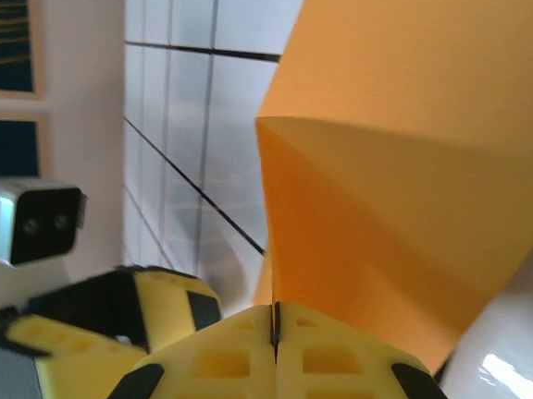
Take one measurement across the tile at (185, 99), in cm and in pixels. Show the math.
Actual size ≈ 9.5 cm
Edge pixels: (180, 169), (190, 53)
Size in pixels = sqrt((190 - 180)^2 + (169 - 53)^2) = 116 px
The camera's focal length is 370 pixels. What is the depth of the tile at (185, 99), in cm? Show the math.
Depth = focal length * actual size / size in pixels = 370 * 9.5 / 116 = 30.3 cm
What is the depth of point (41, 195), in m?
0.191
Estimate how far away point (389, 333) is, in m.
0.122
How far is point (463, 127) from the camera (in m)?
0.099
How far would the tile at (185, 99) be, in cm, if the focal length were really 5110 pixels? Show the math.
Depth = focal length * actual size / size in pixels = 5110 * 9.5 / 116 = 418.5 cm
